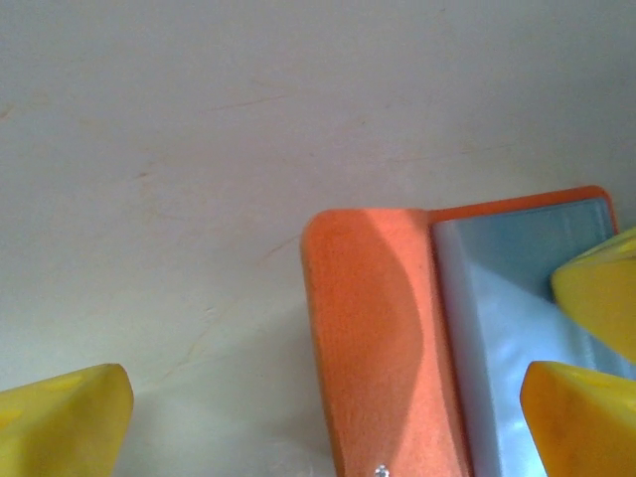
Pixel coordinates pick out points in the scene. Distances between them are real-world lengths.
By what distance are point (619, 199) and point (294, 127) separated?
0.123 meters

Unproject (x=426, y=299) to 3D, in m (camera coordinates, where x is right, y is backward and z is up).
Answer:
(0.035, -0.127, -0.020)

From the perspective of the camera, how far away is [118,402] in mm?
90

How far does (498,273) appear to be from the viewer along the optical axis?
12.8cm

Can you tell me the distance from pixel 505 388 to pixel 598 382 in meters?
0.051

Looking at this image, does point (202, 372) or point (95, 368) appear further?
point (202, 372)

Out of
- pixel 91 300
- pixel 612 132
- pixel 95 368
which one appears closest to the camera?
pixel 95 368

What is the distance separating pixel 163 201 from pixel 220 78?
4.3 cm

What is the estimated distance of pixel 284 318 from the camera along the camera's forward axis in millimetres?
122

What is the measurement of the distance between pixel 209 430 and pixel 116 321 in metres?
0.042

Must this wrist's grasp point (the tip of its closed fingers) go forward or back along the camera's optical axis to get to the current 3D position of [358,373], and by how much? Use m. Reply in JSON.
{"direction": "forward", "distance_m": 0.028}

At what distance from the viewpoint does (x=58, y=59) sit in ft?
0.381

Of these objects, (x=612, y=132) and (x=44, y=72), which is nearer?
(x=44, y=72)

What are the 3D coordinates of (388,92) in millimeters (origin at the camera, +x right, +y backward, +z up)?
(24, -132, 49)

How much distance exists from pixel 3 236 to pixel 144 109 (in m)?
0.054

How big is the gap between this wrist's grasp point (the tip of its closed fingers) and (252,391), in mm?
35

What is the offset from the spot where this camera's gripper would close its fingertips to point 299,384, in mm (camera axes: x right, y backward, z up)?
(-7, -27, -10)

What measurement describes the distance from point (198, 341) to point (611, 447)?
100 millimetres

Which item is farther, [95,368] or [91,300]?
[91,300]

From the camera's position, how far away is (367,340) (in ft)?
0.403

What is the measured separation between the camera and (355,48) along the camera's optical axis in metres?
0.131

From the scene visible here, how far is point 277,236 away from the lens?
123 millimetres

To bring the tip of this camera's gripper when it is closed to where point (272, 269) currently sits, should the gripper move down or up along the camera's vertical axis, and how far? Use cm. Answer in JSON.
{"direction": "up", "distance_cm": 2.5}

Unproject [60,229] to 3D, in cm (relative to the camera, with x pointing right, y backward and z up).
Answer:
(-7.6, -11.3, 0.3)

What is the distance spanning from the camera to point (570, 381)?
77mm

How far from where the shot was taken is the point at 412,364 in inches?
4.89

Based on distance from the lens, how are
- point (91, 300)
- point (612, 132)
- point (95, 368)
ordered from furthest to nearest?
point (612, 132), point (91, 300), point (95, 368)
